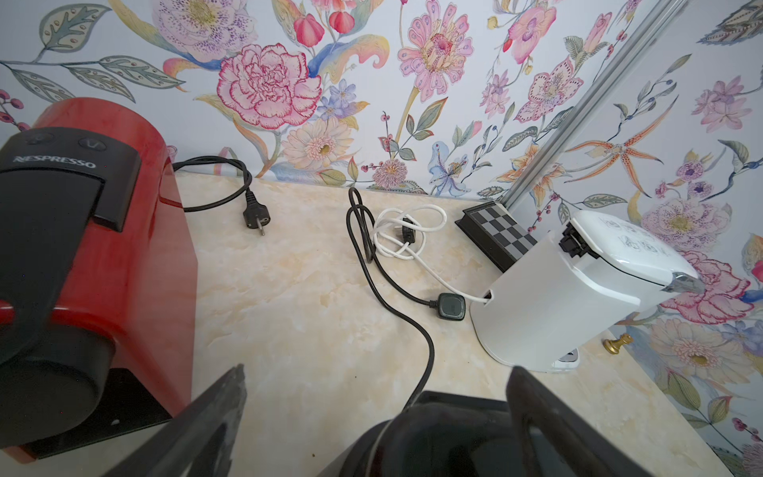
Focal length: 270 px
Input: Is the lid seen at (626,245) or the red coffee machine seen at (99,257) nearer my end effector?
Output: red coffee machine
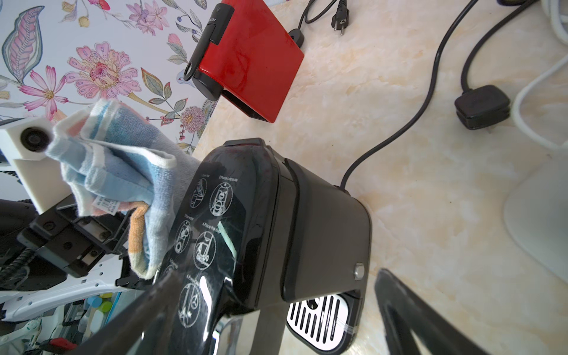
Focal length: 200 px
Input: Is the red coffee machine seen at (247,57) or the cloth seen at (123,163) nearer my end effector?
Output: cloth
